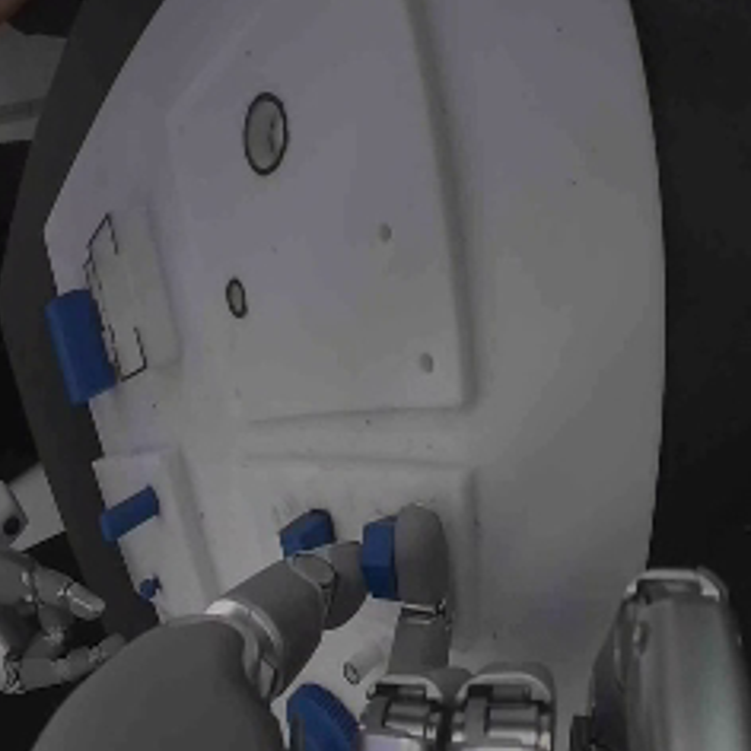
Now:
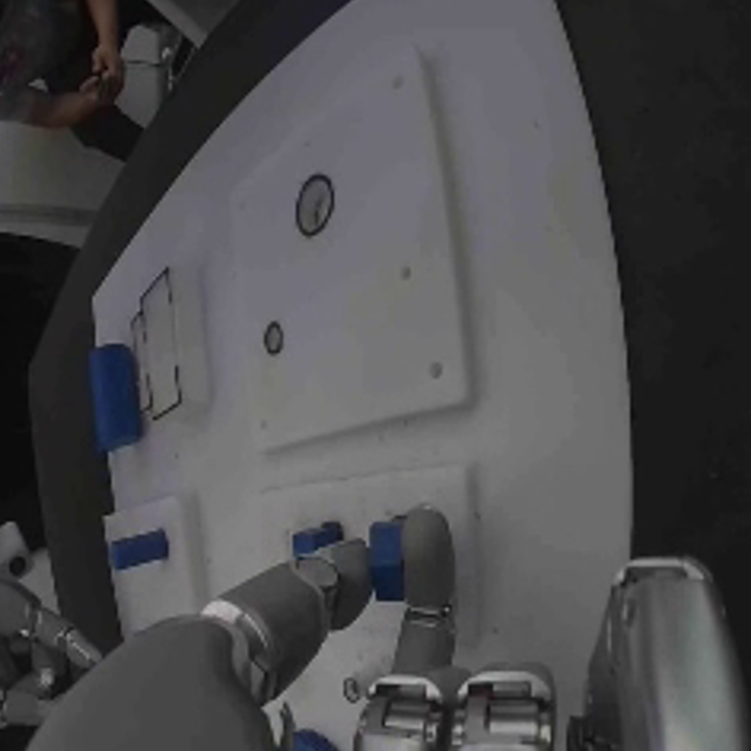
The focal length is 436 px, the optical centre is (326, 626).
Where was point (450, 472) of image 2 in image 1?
[445, 476]
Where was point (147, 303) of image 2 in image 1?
[96, 251]
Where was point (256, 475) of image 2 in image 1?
[237, 438]
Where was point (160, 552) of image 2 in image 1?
[152, 510]
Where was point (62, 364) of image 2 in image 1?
[26, 297]
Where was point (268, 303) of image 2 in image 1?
[226, 254]
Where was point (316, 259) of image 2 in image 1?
[274, 204]
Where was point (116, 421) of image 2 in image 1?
[85, 378]
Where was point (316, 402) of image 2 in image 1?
[291, 378]
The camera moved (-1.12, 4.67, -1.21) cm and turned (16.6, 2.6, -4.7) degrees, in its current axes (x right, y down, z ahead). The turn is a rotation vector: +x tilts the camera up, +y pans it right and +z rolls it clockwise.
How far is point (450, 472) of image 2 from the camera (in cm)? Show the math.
Match in image 1: (445, 476)
Lens distortion: too large to triangulate
Depth by eye: about 13.9 cm
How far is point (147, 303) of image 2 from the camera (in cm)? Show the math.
Match in image 1: (96, 251)
Lens distortion: too large to triangulate
Depth by eye: about 22.8 cm
